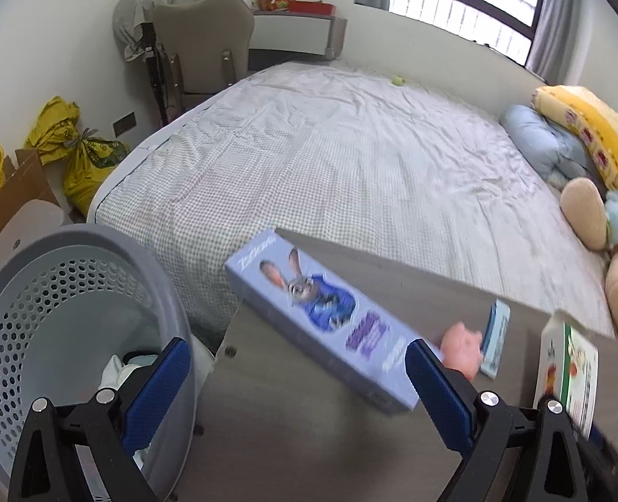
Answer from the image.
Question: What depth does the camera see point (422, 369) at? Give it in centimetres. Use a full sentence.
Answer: The z-distance from the camera to point (422, 369) is 9.3 cm.

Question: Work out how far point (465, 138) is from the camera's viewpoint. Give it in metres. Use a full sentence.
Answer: Point (465, 138) has a depth from the camera of 0.752 m.

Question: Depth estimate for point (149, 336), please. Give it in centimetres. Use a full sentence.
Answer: The distance from the camera to point (149, 336) is 29.1 cm.

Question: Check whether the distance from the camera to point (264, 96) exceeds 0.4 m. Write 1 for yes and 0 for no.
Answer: 1

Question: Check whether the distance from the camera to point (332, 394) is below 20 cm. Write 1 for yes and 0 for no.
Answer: 1

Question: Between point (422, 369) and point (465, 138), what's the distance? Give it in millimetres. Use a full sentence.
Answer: Point (465, 138) lies at a distance from point (422, 369) of about 931 mm.

